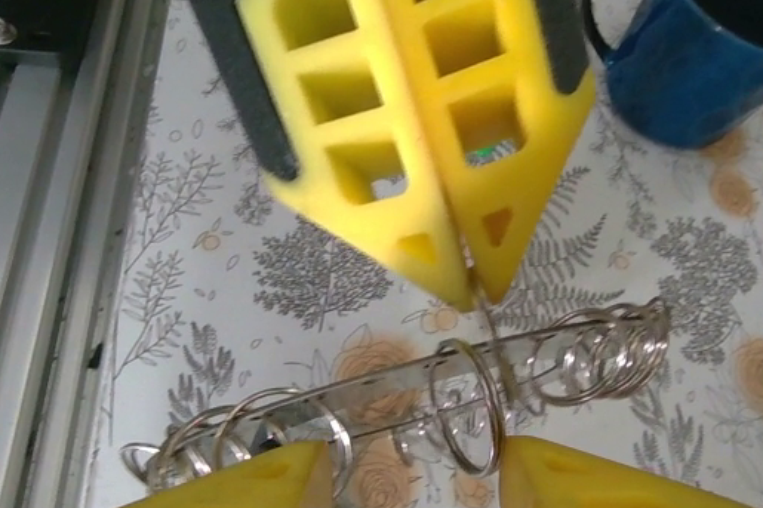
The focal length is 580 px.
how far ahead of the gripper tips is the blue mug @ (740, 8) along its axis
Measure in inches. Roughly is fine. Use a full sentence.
The approach depth from the fingertips to the blue mug @ (740, 8) is about 11 inches.
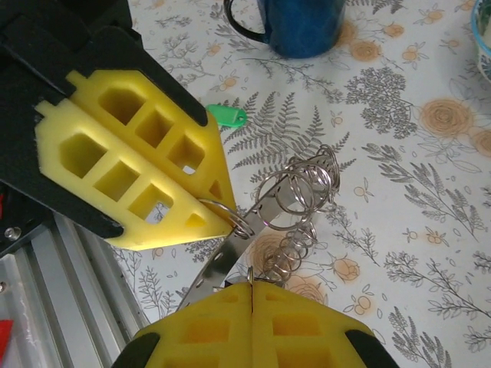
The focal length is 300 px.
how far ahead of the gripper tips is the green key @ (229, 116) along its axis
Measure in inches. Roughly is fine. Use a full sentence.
The approach depth from the fingertips to the green key @ (229, 116) is about 9 inches.
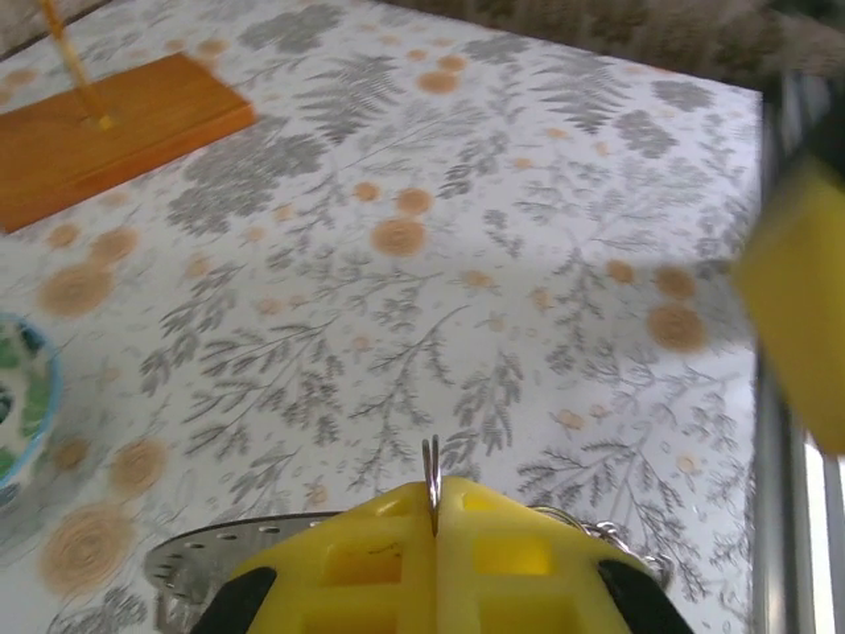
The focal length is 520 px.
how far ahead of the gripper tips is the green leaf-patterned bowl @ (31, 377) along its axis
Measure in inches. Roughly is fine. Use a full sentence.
The approach depth from the fingertips to the green leaf-patterned bowl @ (31, 377) is about 6 inches.
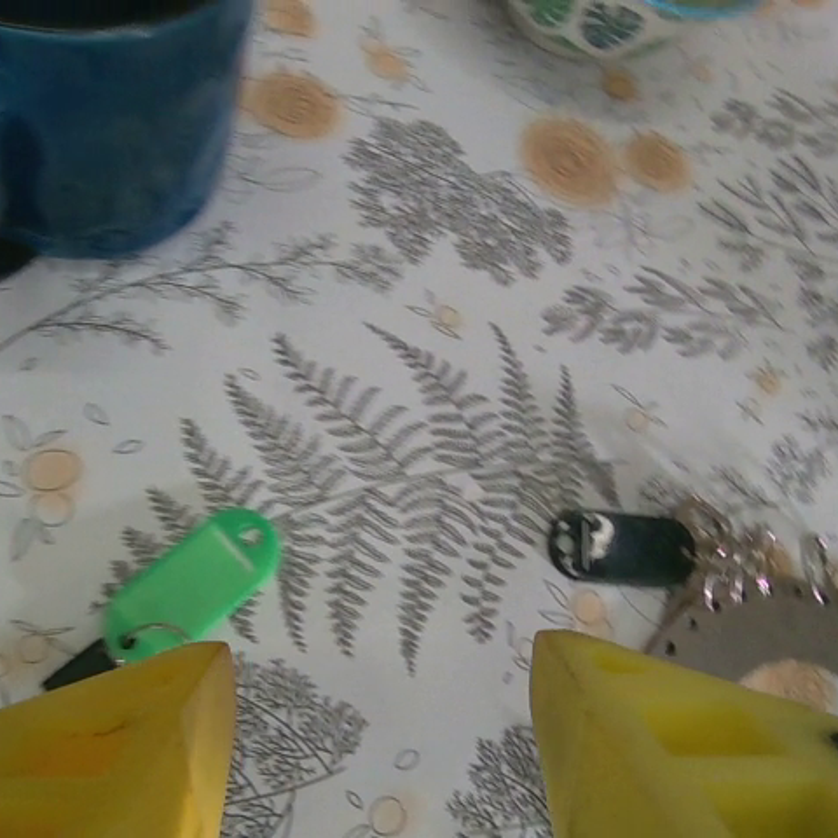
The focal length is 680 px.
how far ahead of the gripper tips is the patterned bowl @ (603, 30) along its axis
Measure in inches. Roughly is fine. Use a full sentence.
The approach depth from the fingertips to the patterned bowl @ (603, 30) is about 8 inches.
